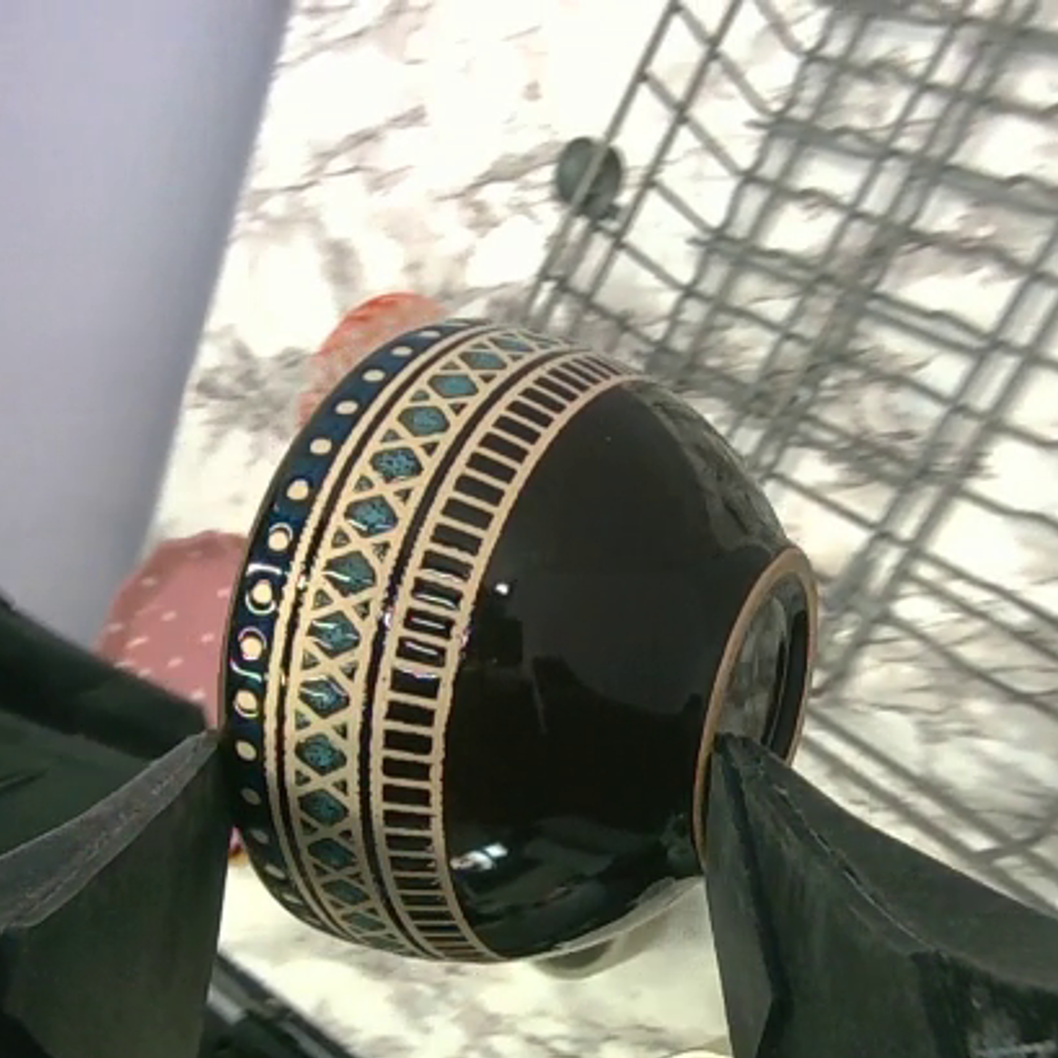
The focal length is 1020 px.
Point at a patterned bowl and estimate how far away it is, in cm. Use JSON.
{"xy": [521, 583], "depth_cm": 12.5}
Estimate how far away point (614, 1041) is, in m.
0.474
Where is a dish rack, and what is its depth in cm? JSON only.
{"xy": [992, 265], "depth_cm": 41.1}
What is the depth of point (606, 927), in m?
0.147
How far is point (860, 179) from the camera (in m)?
0.449
